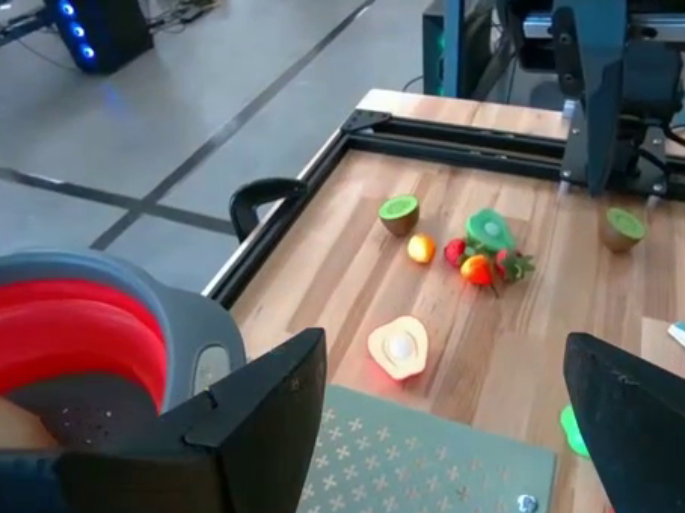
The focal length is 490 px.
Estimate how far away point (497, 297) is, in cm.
51.3
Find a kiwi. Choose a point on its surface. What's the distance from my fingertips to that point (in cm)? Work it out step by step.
Where the fingertips would meet: pixel (446, 360), depth ≈ 11.0 cm
Kiwi: pixel (400, 208), depth ≈ 56.8 cm
Ahead = object depth − fingertip depth = 56.8 − 11.0 = 45.8 cm
Right of the fingertips ≈ -1.1 cm
Down from the fingertips ≈ -9.6 cm
Total distance = √(ahead² + right² + down²) = √(45.8² + (-1.1)² + (-9.6)²) = 46.8 cm
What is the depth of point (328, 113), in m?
2.632
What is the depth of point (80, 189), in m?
2.254
